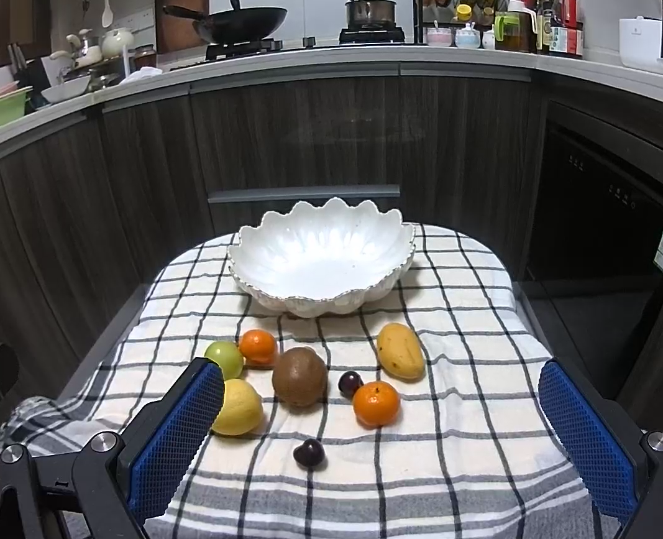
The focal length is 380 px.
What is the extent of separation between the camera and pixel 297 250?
2.182ft

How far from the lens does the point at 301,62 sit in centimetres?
87.5

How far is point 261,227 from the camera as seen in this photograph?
65.2 centimetres

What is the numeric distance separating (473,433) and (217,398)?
0.31 meters

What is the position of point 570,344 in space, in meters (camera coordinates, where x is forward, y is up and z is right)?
(0.788, -0.192, 0.569)

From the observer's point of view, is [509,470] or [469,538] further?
[509,470]

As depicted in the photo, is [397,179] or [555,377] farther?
[397,179]

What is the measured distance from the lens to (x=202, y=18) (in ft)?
3.14

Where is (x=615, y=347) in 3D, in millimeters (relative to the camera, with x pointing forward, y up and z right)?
(581, -162, 538)

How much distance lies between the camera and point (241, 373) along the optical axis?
446 mm

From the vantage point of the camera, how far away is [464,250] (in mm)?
635

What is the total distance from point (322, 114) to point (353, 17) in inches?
15.41

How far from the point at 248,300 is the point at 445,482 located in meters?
0.38

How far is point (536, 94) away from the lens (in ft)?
2.76

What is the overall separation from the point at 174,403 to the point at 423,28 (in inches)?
52.35

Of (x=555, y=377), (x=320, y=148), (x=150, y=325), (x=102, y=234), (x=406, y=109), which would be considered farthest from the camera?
(x=102, y=234)

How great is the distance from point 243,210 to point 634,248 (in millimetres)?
1025

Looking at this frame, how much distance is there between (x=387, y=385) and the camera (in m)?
0.37

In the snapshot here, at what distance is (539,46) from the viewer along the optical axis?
37.02 inches

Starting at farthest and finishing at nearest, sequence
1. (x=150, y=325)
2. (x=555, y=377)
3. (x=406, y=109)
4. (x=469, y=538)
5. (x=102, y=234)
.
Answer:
(x=102, y=234) > (x=406, y=109) > (x=150, y=325) > (x=469, y=538) > (x=555, y=377)

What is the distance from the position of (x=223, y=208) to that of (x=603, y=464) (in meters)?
1.19

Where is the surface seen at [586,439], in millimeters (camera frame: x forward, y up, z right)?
(72, -43, 60)

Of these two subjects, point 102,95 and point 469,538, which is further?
point 102,95
